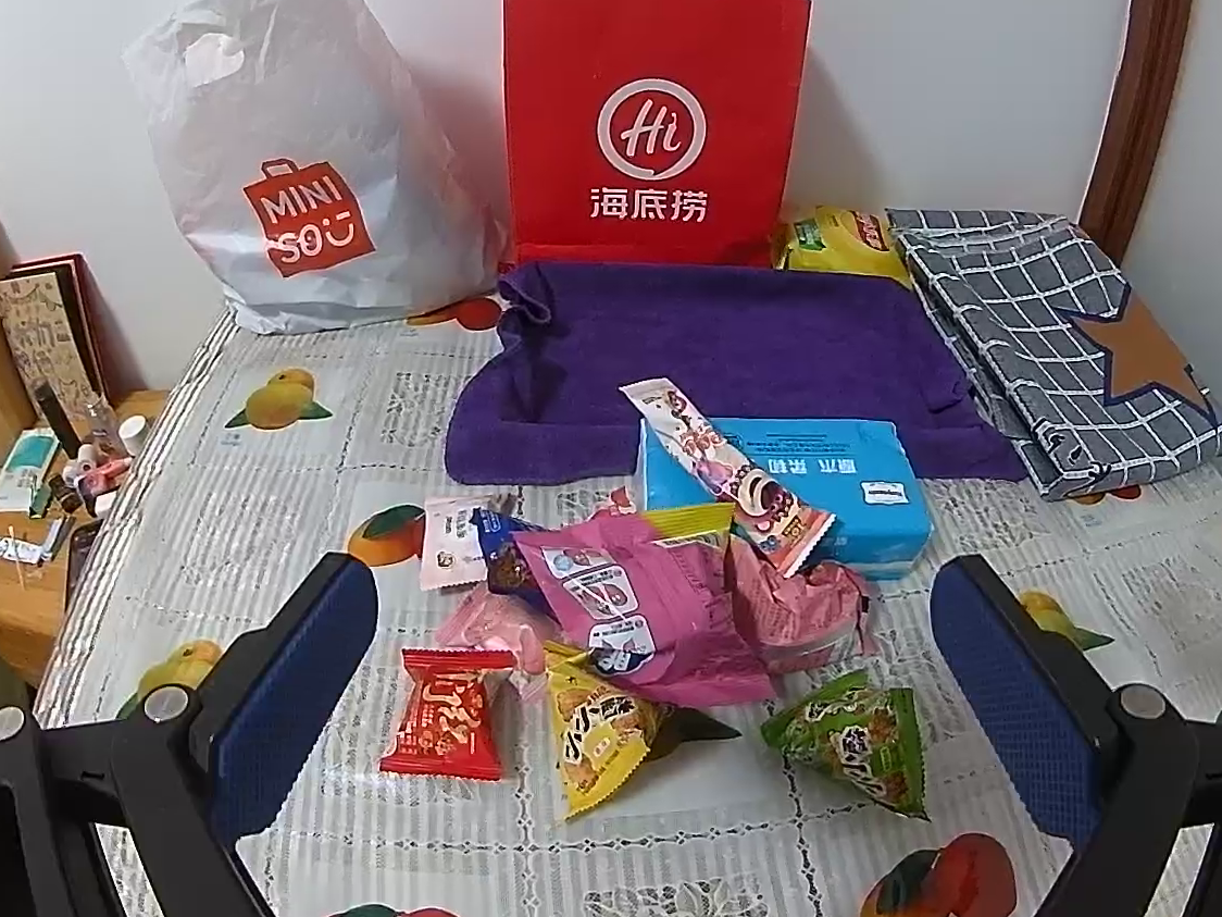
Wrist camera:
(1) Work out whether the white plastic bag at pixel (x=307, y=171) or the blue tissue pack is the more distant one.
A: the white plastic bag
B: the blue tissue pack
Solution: A: the white plastic bag
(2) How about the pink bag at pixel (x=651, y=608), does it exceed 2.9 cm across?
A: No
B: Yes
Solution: B: Yes
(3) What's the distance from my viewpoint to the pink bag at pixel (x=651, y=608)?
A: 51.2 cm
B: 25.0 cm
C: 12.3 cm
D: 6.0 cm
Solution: B: 25.0 cm
